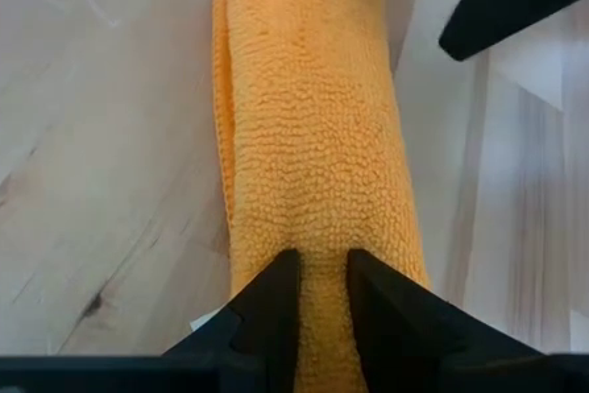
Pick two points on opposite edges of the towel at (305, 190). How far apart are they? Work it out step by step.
Actual size: about 5.1 cm
Endpoints: (226, 198), (408, 180)
Size in pixels = sqrt((408 - 226)^2 + (198 - 180)^2) = 183 px
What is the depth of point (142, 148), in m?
0.12
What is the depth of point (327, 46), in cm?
12.6
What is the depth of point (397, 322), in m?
0.07
